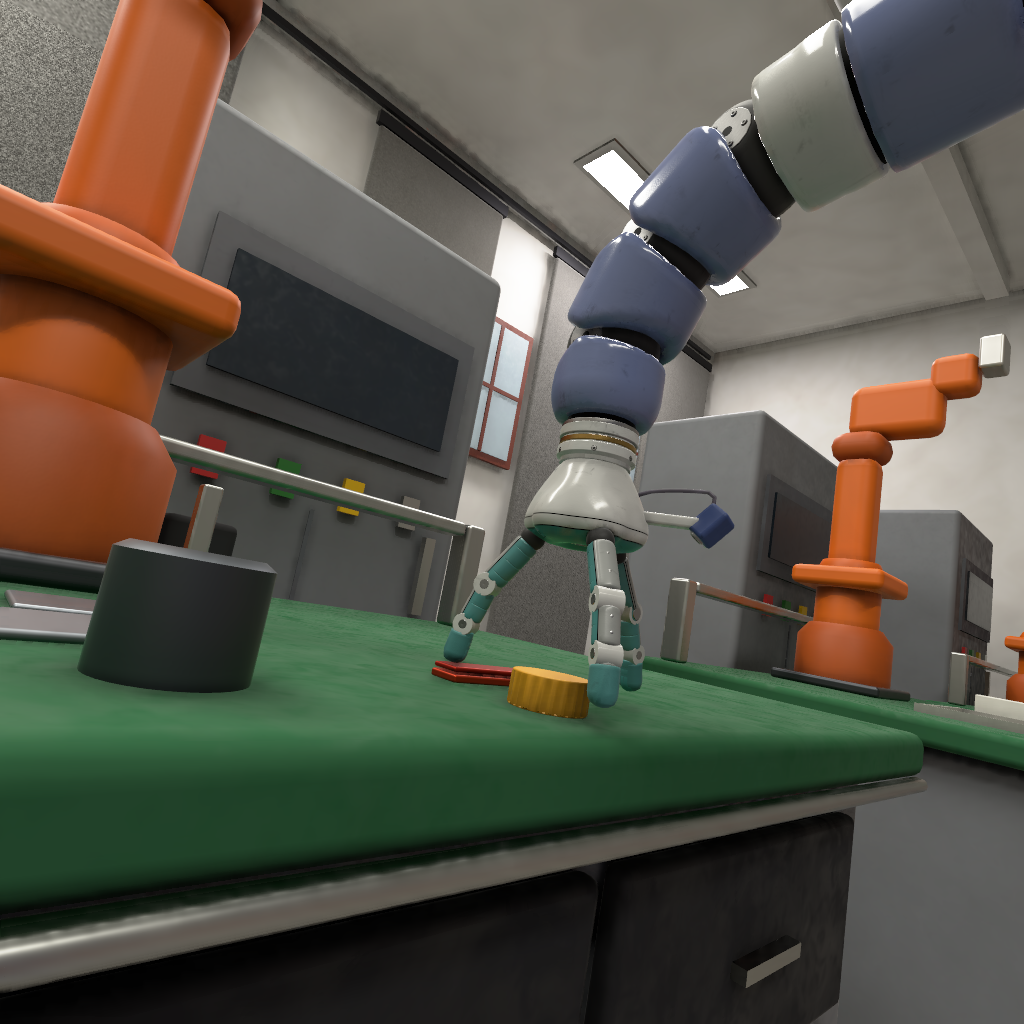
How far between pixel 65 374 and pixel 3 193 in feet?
0.543

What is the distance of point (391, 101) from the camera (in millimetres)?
3933

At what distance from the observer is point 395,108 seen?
385.0cm

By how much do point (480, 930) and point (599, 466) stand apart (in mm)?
284

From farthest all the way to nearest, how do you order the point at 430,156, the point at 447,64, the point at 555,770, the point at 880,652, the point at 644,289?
the point at 430,156, the point at 447,64, the point at 880,652, the point at 644,289, the point at 555,770

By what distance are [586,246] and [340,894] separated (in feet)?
18.120

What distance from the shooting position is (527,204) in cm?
474.1

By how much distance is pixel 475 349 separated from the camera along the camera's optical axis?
173.4 cm

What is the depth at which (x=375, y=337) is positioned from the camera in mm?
1488

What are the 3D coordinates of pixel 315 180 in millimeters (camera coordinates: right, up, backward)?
(-456, 769, -1415)

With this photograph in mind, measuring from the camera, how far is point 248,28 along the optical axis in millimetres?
794

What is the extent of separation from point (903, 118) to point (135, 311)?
70.6 cm

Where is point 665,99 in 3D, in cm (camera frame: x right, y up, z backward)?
(90.8, 244.0, -360.8)

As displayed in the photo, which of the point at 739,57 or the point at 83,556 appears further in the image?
the point at 739,57

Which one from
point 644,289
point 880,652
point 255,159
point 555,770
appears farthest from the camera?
point 880,652

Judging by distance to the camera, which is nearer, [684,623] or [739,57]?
[684,623]

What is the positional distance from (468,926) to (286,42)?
14.787ft

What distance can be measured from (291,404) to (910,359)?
5.516m

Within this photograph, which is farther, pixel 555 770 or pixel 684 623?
pixel 684 623

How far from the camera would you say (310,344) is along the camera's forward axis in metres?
1.378

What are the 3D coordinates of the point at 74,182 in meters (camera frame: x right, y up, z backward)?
(-0.476, 0.359, -0.664)

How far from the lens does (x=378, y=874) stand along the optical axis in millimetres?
237

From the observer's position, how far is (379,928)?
27.6 centimetres
